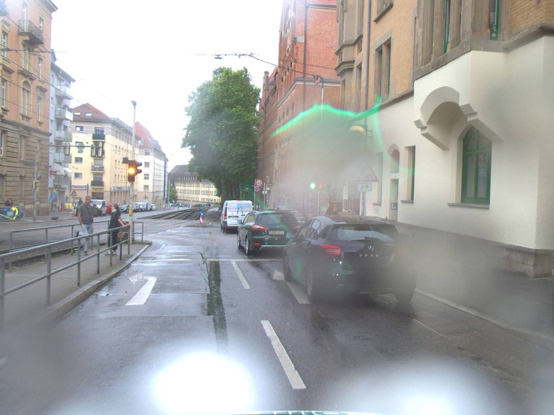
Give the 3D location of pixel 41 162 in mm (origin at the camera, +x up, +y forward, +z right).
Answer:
(4075, 53197, -22508)

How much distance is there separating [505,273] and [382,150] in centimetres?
1011

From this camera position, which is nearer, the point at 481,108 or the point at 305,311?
the point at 305,311

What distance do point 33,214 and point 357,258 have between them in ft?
158

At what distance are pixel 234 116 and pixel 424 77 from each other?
59.3 metres

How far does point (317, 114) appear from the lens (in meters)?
49.2

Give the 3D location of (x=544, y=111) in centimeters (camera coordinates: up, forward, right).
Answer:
(179, 1101, 526)

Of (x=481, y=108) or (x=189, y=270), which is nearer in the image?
(x=481, y=108)

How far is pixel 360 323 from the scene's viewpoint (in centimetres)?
777

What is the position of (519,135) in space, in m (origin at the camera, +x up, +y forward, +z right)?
(1.45, 11.81, 5.11)

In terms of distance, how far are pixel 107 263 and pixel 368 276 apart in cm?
844

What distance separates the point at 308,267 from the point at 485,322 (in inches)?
122

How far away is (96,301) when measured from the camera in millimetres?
9334

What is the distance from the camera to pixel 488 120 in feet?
40.3

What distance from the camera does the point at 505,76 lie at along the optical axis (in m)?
12.3

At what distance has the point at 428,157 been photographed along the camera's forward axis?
55.5 feet

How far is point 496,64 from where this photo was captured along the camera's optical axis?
483 inches

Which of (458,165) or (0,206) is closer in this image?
(458,165)

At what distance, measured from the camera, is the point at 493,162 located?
1300 cm

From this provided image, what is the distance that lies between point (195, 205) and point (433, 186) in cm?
2658

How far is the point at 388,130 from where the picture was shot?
20889 mm

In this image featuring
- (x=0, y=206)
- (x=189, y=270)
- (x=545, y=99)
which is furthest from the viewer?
(x=0, y=206)

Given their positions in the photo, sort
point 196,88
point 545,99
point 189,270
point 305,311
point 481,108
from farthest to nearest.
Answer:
point 196,88 > point 189,270 > point 481,108 > point 545,99 > point 305,311
